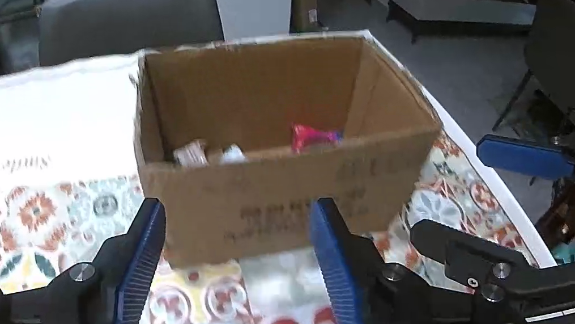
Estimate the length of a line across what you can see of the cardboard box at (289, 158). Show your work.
Physical span ≈ 20.1 cm
Edge pixels: (276, 41), (300, 246)
Span in the image = √((300 - 276)² + (246 - 41)²) = 206 px
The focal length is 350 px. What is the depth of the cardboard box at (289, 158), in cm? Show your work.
Distance = focal length × physical span / span in the image = 350 × 20.1 / 206 = 34.2 cm
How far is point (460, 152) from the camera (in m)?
0.422
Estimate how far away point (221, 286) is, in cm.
30.2
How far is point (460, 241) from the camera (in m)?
0.107
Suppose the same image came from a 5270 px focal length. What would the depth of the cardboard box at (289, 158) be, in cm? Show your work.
Distance = focal length × physical span / span in the image = 5270 × 20.1 / 206 = 514.2 cm
